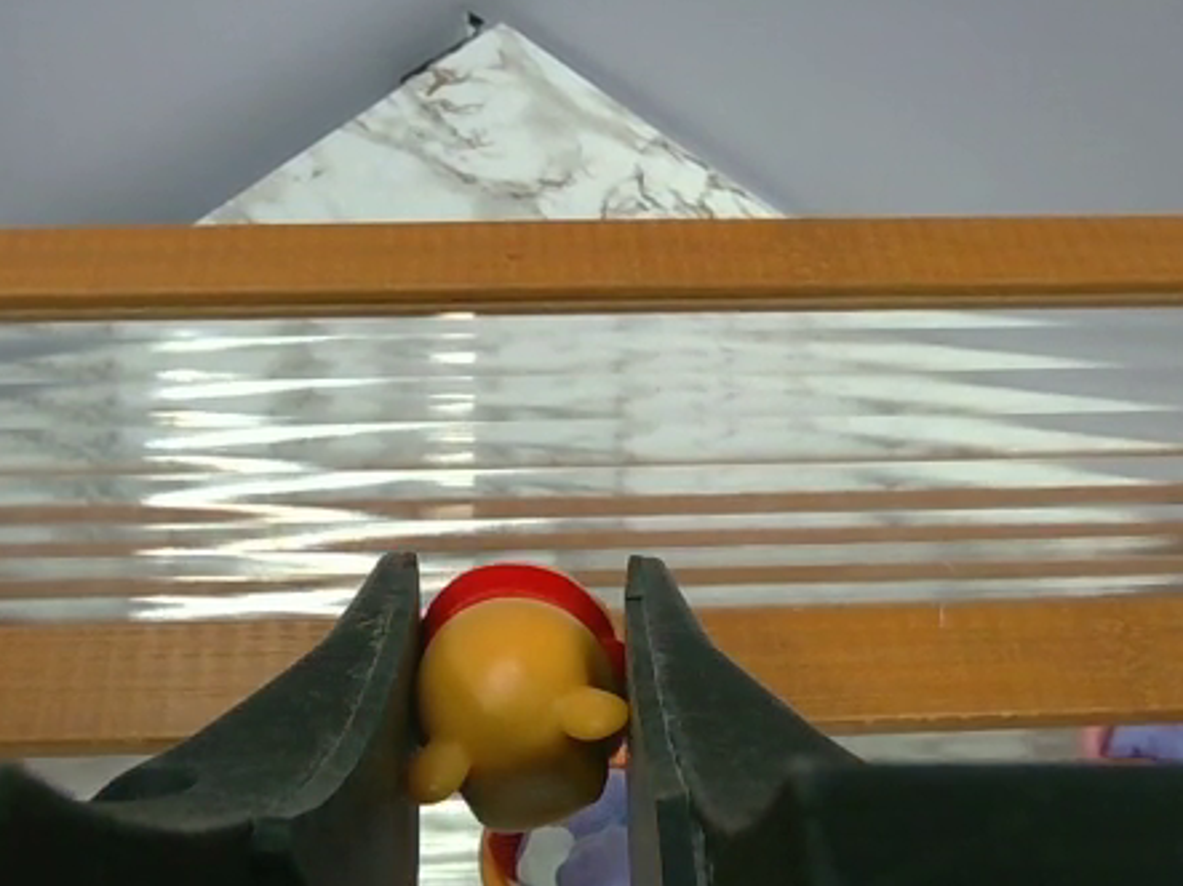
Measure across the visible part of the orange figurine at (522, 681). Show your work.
Real size ≈ 3.1 cm
Opposite edges: (511, 829), (532, 566)
Size in pixels = √((532 − 511)² + (829 − 566)²) = 264 px
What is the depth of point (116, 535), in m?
0.19
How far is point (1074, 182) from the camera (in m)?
0.46
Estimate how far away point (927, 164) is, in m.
0.51
